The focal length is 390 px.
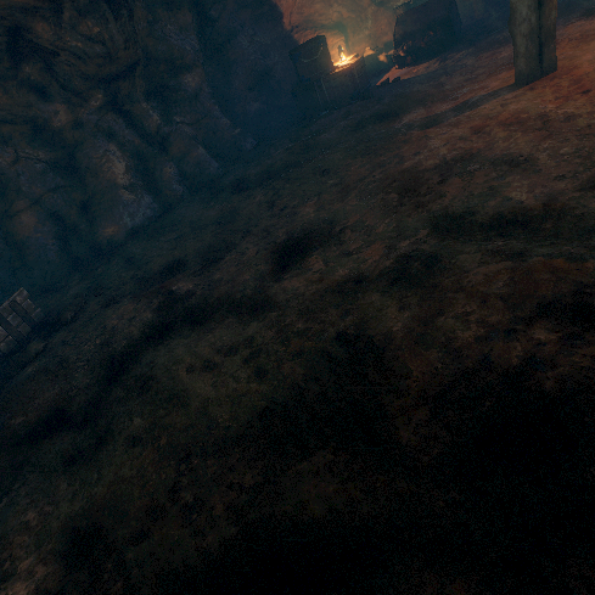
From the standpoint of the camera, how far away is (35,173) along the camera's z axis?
922cm

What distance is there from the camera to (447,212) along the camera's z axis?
462cm

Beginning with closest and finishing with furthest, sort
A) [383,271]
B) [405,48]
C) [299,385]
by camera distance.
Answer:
[299,385] < [383,271] < [405,48]

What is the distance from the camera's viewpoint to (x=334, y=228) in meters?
5.37

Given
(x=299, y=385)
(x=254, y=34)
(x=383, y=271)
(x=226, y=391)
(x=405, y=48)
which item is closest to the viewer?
(x=299, y=385)

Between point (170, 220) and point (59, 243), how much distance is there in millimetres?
3271

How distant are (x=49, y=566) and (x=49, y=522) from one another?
1.48 feet

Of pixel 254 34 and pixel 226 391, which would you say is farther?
pixel 254 34

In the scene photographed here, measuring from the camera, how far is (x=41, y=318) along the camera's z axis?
22.0 ft

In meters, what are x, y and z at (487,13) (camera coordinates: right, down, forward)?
(5.57, -8.41, 12.53)

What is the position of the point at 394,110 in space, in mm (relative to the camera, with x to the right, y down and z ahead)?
(2064, -4053, 8875)

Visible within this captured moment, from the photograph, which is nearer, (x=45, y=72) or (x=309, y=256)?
(x=309, y=256)

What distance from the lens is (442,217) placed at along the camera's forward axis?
15.0 ft

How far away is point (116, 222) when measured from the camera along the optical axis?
9.16 m

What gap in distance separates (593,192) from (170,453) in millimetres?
4433

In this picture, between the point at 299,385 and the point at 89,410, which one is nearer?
the point at 299,385

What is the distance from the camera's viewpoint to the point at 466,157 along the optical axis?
5.57m

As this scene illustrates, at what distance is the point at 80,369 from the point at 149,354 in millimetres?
1071

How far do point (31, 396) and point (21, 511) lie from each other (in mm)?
1812

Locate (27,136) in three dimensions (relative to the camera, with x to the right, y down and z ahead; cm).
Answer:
(-660, -390, 910)

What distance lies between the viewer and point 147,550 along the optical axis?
2.55 metres

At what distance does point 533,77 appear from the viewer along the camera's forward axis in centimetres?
678

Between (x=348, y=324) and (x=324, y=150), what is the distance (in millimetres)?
6068
